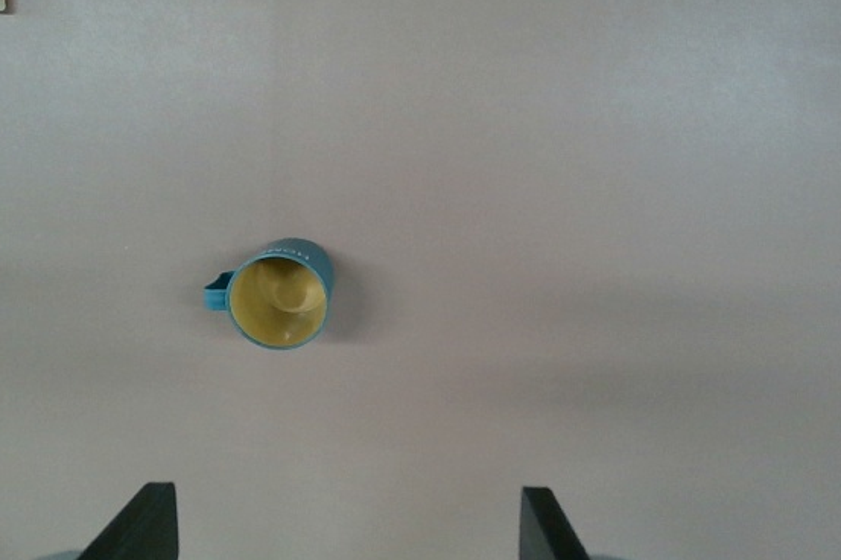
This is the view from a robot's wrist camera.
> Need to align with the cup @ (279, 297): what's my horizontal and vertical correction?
Slide 9 cm to the left and 0 cm up.
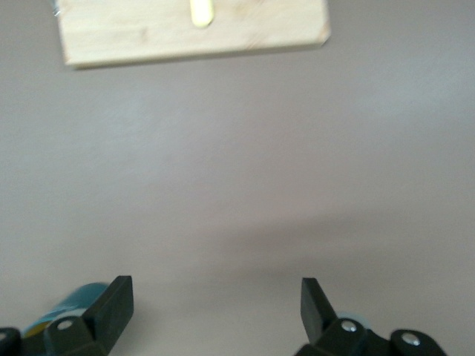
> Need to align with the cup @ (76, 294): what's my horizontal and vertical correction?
Slide 20 cm to the left and 11 cm down.
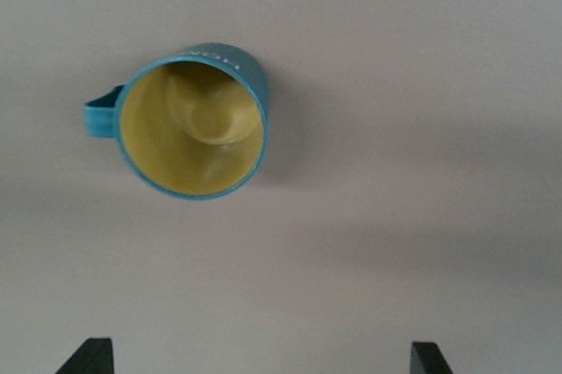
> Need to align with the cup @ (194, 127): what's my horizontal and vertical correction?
Slide 6 cm to the left and 7 cm up.
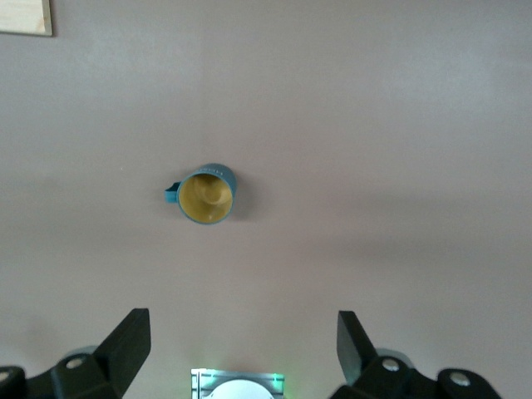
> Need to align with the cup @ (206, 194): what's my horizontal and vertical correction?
Slide 9 cm to the left and 3 cm up.
